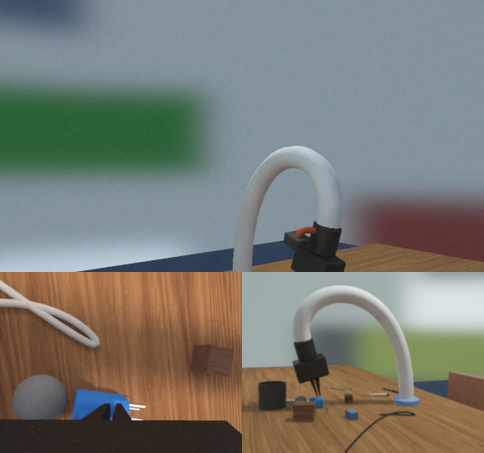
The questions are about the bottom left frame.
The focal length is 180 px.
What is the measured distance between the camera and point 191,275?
19.8 cm

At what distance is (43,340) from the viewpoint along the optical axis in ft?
0.544

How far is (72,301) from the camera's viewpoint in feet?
0.557

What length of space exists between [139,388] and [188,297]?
0.114m

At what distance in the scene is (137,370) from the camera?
0.621 feet

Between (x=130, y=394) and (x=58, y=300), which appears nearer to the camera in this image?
(x=58, y=300)

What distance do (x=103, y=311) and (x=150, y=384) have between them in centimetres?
8.9

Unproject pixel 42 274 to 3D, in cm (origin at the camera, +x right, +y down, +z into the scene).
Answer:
(-7.0, -7.8, 16.2)

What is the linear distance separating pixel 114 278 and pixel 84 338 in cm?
6.7

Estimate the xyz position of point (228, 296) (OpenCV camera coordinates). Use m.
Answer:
(0.126, -0.077, 0.212)

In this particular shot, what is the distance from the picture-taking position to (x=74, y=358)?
0.173 metres

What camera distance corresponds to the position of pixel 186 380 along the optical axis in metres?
0.204

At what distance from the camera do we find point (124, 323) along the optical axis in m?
0.183

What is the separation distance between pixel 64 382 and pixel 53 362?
2.1 centimetres

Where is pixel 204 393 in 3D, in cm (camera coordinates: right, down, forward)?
(9.7, 3.6, 21.1)

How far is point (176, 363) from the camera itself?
0.656ft

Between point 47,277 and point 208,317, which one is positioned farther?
point 208,317

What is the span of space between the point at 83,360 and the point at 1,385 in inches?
2.88

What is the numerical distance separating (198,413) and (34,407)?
0.570 feet

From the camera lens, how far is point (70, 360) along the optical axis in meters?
0.172
